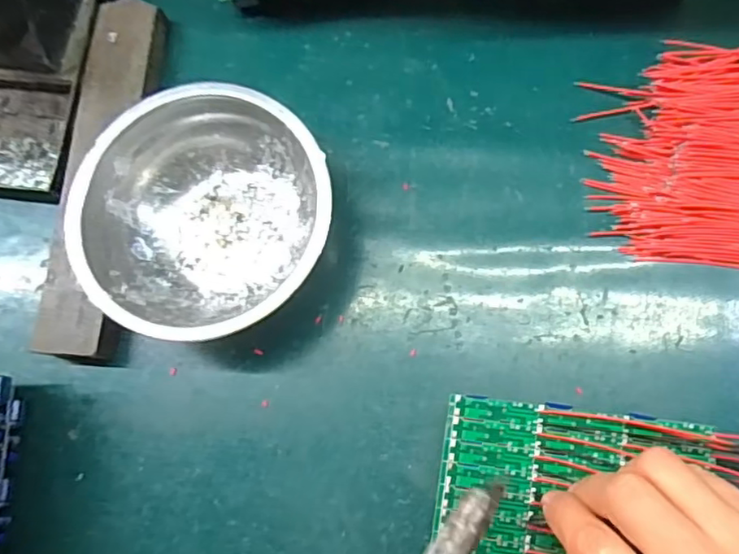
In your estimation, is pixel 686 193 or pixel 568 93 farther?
pixel 568 93

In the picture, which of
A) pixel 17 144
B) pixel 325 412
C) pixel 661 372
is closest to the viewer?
pixel 661 372

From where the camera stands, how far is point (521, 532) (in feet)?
0.838

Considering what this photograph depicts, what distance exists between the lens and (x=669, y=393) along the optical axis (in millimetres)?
266

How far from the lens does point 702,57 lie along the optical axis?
0.992 feet

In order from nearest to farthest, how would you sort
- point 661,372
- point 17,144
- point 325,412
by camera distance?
point 661,372
point 325,412
point 17,144

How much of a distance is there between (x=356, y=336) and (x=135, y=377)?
12.0cm

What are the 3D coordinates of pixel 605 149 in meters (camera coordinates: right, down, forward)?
(0.128, -0.068, 0.307)

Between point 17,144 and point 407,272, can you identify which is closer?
point 407,272

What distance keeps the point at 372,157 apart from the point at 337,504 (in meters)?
0.185

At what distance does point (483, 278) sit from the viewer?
0.306m

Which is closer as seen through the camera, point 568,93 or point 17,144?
point 568,93

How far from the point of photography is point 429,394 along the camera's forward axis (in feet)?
0.972

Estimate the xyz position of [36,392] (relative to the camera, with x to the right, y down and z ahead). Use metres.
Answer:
(-0.171, 0.063, 0.340)

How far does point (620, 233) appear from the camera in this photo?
293mm

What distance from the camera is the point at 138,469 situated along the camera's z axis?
1.048ft

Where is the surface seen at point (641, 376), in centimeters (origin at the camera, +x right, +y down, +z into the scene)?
(13.7, 4.9, 27.3)

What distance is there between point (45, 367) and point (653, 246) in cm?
33.0

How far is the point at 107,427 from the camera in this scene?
329 millimetres

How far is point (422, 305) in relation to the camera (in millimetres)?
310

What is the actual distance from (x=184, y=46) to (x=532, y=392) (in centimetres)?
28.2

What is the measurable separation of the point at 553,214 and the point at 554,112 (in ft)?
0.191

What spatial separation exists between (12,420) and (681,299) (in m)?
0.349
